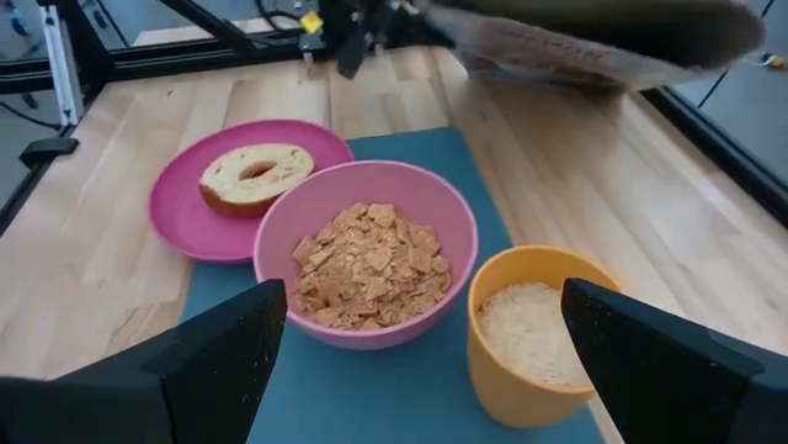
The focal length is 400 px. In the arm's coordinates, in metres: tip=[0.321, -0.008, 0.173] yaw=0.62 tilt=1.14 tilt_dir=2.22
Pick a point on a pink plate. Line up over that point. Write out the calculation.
Pink plate: pixel (212, 236)
Spot straight below the gripper: below the image
Offset right in the image ≈ -0.182 m
Offset up in the image ≈ 0.182 m
Image right, in the arm's axes = (cos(yaw), sin(yaw)) = (cos(0.62), sin(0.62)) = (0.814, 0.581)
Image up, in the arm's axes = (-sin(yaw), cos(yaw)) = (-0.581, 0.814)
Move = offset right · image right + offset up · image up = -0.182 · (0.814, 0.581) + 0.182 · (-0.581, 0.814) = (-0.254, 0.042) m
Goal = tip + move = (0.321, -0.008) + (-0.254, 0.042) = (0.067, 0.034) m
Distance to move = √((-0.254)² + 0.042²) = 0.257 m
Lined up to begin with (within 0.02 m)? 0.257 ≥ 0.02, so no
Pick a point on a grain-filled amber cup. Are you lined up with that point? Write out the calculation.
Grain-filled amber cup: pixel (526, 402)
Spot straight below the gripper: below the image
Offset right in the image ≈ 0.049 m
Offset up in the image ≈ 0.010 m
Image right, in the arm's axes = (cos(yaw), sin(yaw)) = (cos(0.62), sin(0.62)) = (0.814, 0.581)
Image up, in the arm's axes = (-sin(yaw), cos(yaw)) = (-0.581, 0.814)
Move = offset right · image right + offset up · image up = 0.049 · (0.814, 0.581) + 0.010 · (-0.581, 0.814) = (0.034, 0.037) m
Goal = tip + move = (0.321, -0.008) + (0.034, 0.037) = (0.355, 0.029) m
Distance to move = √(0.034² + 0.037²) = 0.050 m
Lined up (within 0.02 m)? 0.050 ≥ 0.02, so no
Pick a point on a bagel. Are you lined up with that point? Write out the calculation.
Bagel: pixel (255, 172)
Spot straight below the gripper: below the image
Offset right in the image ≈ -0.157 m
Offset up in the image ≈ 0.255 m
Image right, in the arm's axes = (cos(yaw), sin(yaw)) = (cos(0.62), sin(0.62)) = (0.814, 0.581)
Image up, in the arm's axes = (-sin(yaw), cos(yaw)) = (-0.581, 0.814)
Move = offset right · image right + offset up · image up = -0.157 · (0.814, 0.581) + 0.255 · (-0.581, 0.814) = (-0.276, 0.116) m
Goal = tip + move = (0.321, -0.008) + (-0.276, 0.116) = (0.045, 0.108) m
Distance to move = √((-0.276)² + 0.116²) = 0.299 m
Lined up (within 0.02 m)? 0.299 ≥ 0.02, so no
